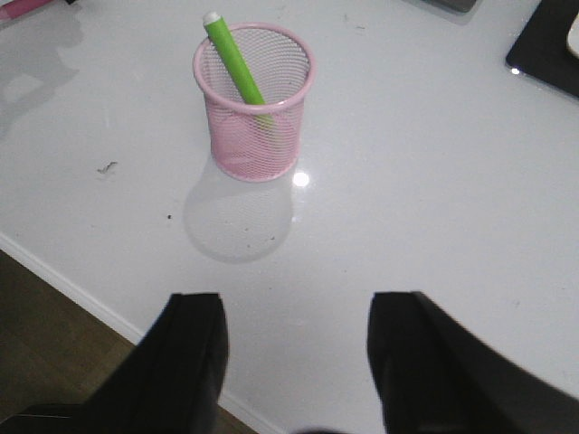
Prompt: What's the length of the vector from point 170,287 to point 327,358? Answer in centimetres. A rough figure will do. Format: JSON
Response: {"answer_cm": 13}

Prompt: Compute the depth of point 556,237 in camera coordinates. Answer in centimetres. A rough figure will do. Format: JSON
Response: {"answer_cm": 38}

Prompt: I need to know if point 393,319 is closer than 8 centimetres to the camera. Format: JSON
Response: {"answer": false}

